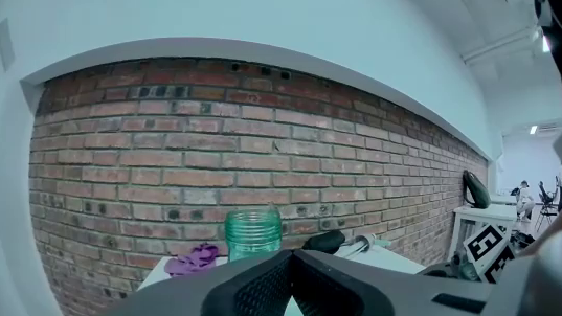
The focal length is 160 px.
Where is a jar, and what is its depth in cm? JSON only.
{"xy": [252, 230], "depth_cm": 15.3}
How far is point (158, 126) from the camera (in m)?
0.420
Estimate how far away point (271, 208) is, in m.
0.537
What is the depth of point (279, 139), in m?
0.553
